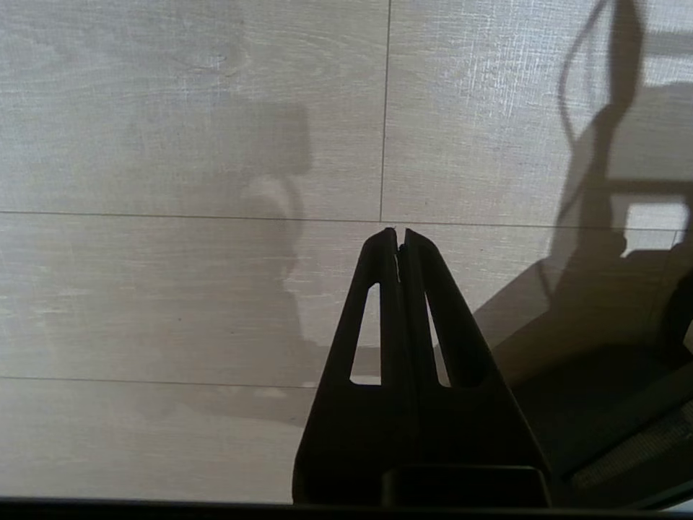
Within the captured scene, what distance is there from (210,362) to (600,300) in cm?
42.0

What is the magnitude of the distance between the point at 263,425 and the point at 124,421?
16.8cm

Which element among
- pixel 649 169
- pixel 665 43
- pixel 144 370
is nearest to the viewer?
pixel 665 43

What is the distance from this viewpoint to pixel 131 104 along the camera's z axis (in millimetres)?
418

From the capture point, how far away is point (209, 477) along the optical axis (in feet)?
1.96

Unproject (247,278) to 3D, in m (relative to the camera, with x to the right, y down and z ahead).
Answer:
(-0.100, 0.018, 0.481)

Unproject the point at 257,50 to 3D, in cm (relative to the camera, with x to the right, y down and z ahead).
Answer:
(-7.5, -17.5, 39.6)

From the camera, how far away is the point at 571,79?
0.39 meters

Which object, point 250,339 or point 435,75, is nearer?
point 435,75

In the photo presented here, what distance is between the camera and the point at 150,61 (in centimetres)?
40.3

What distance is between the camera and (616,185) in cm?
42.7

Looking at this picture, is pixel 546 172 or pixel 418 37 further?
pixel 546 172

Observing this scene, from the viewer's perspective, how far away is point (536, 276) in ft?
1.53

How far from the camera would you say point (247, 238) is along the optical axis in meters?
0.46

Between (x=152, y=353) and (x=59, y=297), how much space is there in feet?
0.37

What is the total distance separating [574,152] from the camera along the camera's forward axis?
0.42 m

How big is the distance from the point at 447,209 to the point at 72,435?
0.53 m

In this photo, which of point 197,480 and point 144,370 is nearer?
point 144,370

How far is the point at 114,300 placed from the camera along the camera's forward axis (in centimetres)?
49.9

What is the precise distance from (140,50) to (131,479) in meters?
0.52

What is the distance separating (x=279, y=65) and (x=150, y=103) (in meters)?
0.12

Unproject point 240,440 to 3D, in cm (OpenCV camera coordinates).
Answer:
(-12.9, 21.9, 57.1)

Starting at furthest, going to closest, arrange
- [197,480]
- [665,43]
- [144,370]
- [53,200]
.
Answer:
[197,480]
[144,370]
[53,200]
[665,43]
